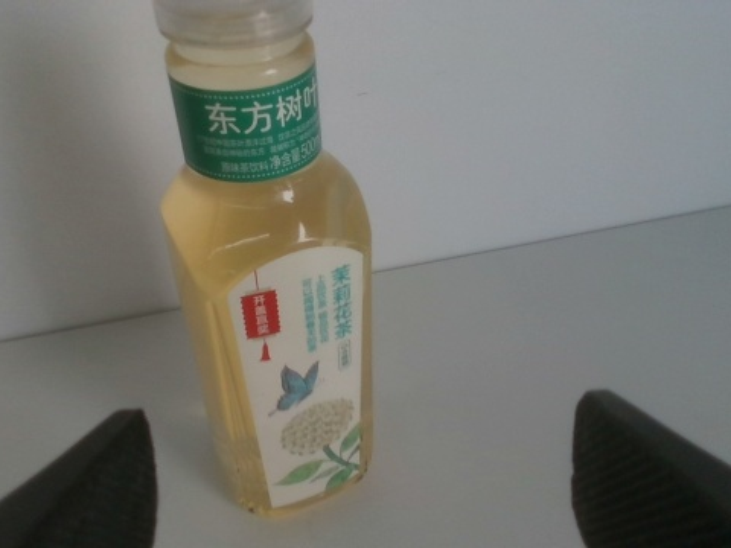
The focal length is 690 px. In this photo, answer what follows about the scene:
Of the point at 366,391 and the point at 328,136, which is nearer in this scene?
the point at 366,391

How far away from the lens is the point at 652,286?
1.291ft

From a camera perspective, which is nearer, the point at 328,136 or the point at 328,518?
the point at 328,518

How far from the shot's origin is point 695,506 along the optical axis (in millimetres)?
83

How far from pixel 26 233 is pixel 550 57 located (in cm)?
26.3

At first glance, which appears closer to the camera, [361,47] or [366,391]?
[366,391]

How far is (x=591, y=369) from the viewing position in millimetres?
342

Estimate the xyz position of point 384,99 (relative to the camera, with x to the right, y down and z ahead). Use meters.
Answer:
(0.009, -0.082, 0.326)

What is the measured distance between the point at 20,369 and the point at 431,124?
238mm

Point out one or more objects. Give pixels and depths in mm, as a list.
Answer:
- tea bottle (264, 259): 195 mm

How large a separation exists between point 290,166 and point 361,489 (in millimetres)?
154

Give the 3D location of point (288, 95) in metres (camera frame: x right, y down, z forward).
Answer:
(-0.020, -0.047, 0.181)

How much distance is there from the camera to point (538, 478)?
291mm

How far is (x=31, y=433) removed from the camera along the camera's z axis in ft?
1.010

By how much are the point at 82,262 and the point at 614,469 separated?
11.64 inches

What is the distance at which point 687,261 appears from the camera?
41.3 centimetres

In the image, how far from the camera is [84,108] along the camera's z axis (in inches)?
11.49

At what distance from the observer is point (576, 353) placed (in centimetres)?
35.1
